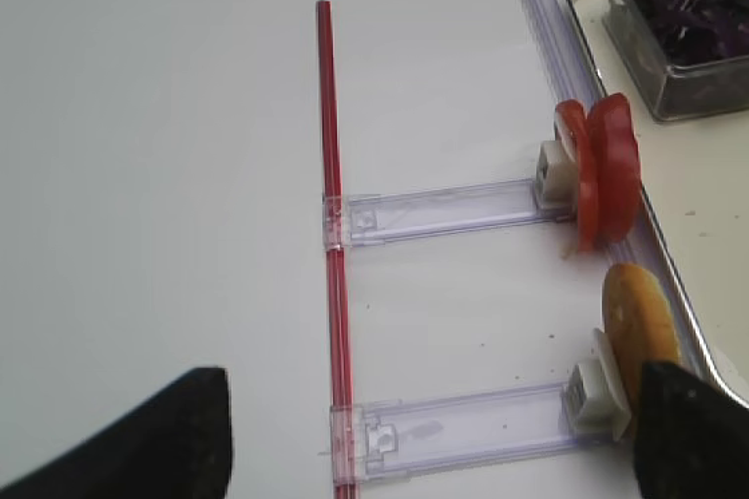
side shift to align with the red strip - 50 mm left
the red strip along-axis distance ahead of gripper - 236 mm
